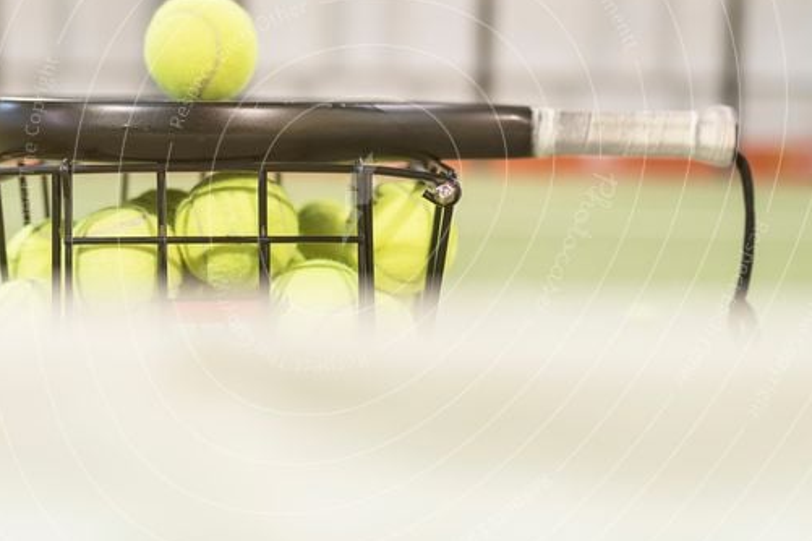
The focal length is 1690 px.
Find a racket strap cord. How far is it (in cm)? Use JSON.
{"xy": [746, 243], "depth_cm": 96.4}
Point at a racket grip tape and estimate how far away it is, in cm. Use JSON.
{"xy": [639, 135], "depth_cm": 93.8}
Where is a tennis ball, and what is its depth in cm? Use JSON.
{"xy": [234, 221], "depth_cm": 94.6}
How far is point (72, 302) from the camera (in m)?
0.936
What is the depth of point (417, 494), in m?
1.026
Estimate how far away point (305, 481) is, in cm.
102.4
